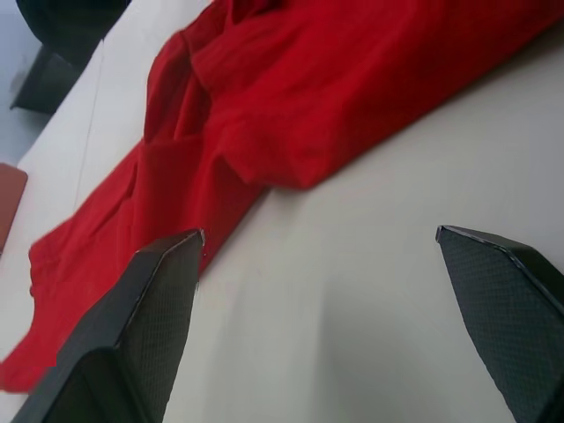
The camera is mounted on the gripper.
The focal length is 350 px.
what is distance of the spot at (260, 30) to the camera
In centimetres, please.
19.7
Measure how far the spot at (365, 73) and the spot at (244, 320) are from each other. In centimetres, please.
10.9
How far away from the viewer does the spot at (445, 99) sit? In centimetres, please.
11.8
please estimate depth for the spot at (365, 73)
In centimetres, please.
12.6
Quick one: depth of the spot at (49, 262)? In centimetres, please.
31.7
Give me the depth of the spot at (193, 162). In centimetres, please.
20.0
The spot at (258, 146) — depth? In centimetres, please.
15.3
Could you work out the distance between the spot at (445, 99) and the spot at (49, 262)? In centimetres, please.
34.5
